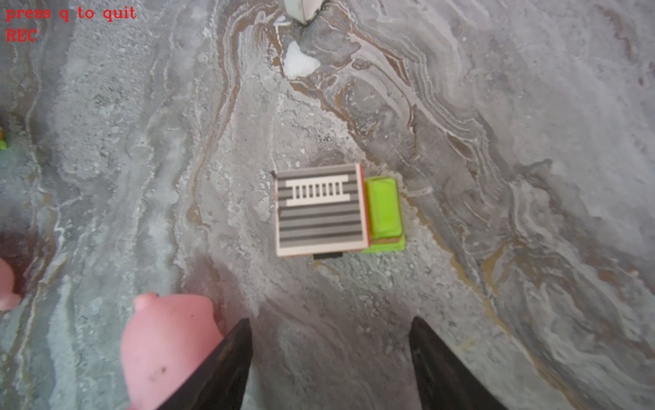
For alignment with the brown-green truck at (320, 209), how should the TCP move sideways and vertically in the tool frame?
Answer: Left 0.003 m / up 0.053 m.
